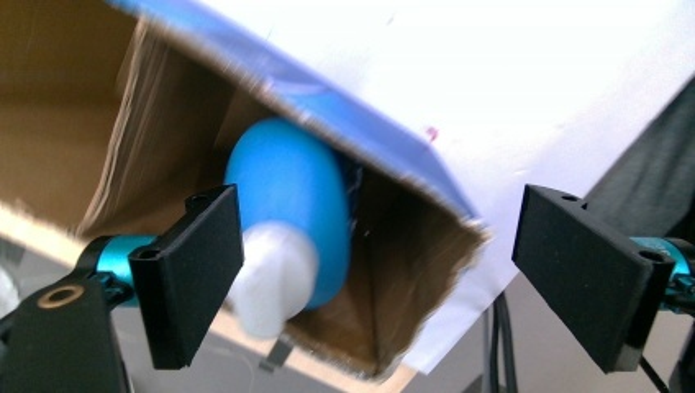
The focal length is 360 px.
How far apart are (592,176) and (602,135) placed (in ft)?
0.116

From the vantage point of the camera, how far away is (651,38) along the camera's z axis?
0.868 ft

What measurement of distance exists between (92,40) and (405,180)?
0.251 metres

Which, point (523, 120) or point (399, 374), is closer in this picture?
point (523, 120)

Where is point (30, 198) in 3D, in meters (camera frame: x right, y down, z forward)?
(-0.138, 0.001, 0.154)

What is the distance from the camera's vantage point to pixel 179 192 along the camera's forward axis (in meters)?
0.220

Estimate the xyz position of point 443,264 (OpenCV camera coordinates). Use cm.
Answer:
(4.6, 3.3, 17.1)

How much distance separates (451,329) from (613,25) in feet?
0.978

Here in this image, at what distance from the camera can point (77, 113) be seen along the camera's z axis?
0.241 m

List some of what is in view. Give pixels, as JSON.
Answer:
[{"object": "box wall", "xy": [345, 115]}, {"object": "cap", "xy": [271, 279]}, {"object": "bottle", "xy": [287, 203]}]

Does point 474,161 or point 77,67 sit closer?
point 77,67

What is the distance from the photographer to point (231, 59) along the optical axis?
5.15 inches

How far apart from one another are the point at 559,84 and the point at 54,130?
35.1cm

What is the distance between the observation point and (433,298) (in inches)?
6.53

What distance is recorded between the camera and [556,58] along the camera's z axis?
27.1 centimetres

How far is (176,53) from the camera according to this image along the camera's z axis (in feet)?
0.494

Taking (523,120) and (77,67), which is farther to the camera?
(523,120)

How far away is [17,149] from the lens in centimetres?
17.7
